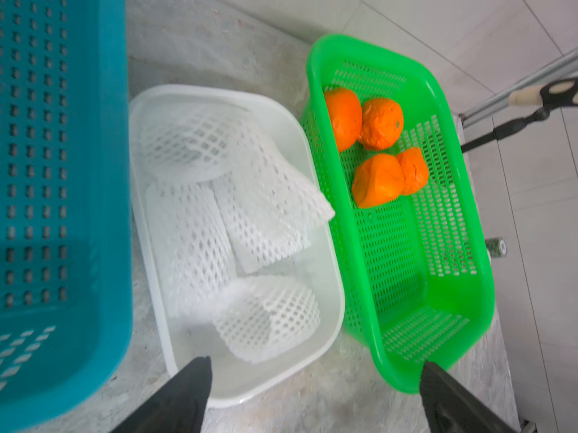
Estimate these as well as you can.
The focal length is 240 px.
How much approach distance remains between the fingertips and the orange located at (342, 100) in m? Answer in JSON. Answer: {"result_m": 0.259}
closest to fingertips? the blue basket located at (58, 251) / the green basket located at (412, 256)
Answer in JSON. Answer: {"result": "blue basket"}
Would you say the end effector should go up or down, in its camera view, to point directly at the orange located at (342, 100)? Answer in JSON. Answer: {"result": "up"}
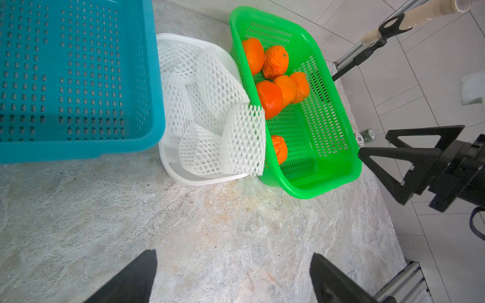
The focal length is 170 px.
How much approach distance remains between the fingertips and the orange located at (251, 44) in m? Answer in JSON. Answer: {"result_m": 0.365}
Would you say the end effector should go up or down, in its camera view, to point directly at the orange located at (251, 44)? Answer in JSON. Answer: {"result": "up"}
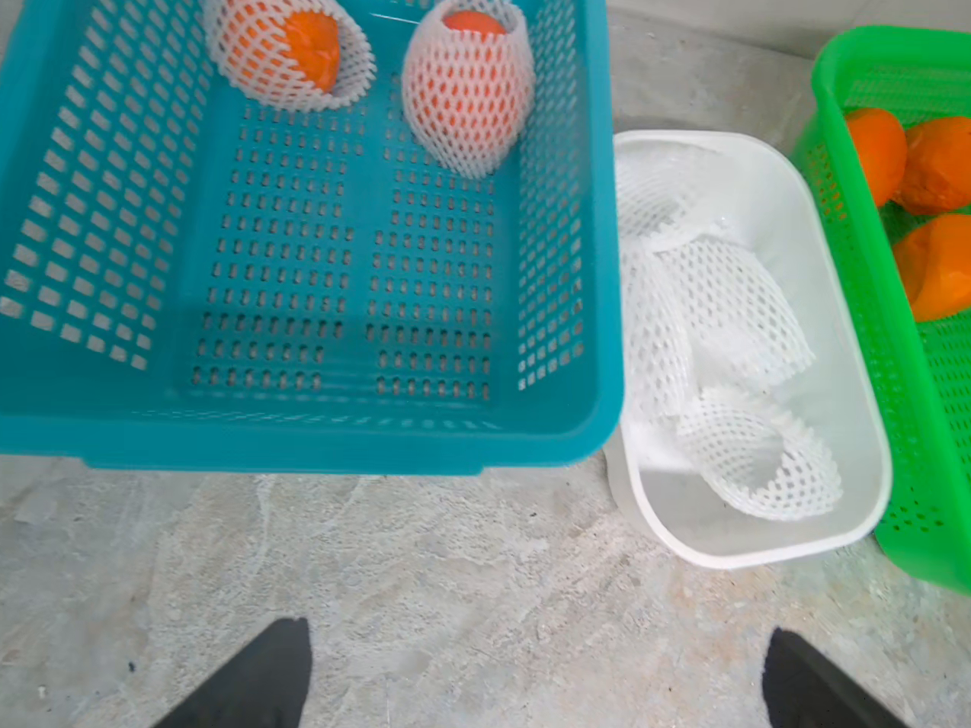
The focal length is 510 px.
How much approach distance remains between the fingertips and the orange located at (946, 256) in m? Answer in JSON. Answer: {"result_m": 0.284}
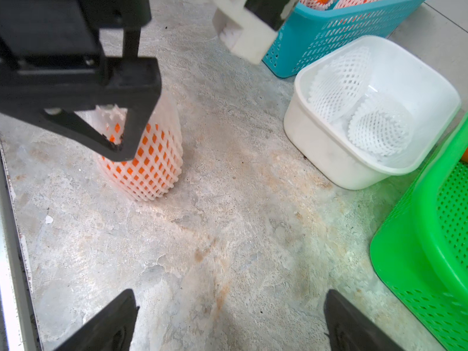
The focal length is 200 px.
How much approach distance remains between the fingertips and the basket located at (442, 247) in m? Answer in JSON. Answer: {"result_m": 0.041}
